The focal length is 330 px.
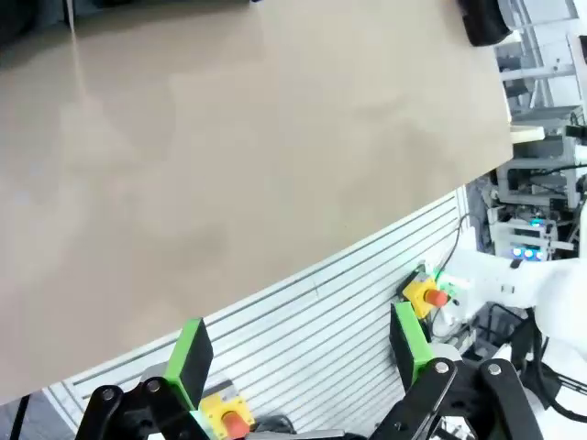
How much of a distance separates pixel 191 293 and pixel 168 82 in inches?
9.71

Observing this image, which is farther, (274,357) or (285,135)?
(274,357)

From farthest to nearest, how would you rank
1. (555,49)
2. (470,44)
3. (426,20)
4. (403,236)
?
1. (555,49)
2. (403,236)
3. (470,44)
4. (426,20)

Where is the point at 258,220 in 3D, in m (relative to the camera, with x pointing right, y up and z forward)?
(-0.045, 0.006, 0.400)

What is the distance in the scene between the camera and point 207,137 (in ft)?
1.170

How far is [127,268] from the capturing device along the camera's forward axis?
344mm

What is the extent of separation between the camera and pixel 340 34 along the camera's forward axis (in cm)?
39.7

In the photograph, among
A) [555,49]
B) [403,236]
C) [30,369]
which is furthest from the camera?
[555,49]

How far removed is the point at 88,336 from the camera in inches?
13.13

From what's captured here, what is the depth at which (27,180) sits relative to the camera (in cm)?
27.7

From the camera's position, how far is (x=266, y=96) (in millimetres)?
375

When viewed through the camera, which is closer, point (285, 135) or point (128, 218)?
point (128, 218)

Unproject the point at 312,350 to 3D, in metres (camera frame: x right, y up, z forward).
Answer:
(0.034, -0.253, 0.641)

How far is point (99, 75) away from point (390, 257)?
23.95 inches

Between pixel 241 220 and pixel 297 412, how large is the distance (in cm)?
49.9

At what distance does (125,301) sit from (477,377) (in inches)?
14.44

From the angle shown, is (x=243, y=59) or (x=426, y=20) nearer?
(x=243, y=59)

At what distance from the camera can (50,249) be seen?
30.2 cm

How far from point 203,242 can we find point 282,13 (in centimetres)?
30.1

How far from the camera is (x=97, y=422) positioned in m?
0.082

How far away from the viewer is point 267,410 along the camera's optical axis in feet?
2.031

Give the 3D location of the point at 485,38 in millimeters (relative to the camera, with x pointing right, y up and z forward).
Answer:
(361, 356, 488)

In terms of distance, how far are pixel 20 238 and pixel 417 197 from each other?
1.806 ft
